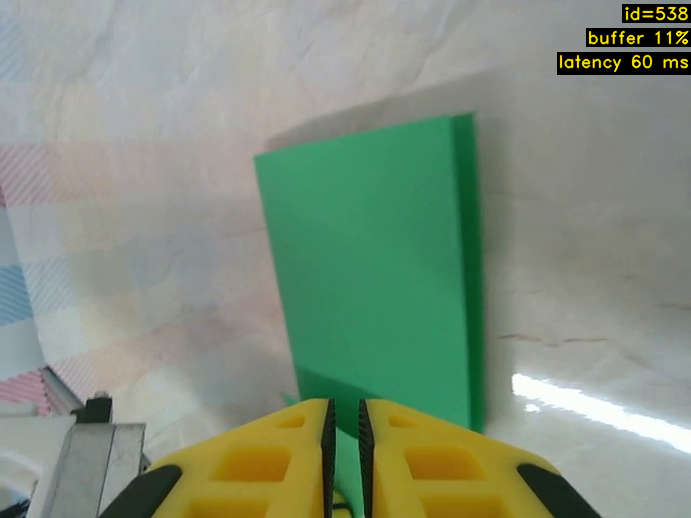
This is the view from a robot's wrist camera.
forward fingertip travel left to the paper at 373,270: 6cm
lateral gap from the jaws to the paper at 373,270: 1cm to the right
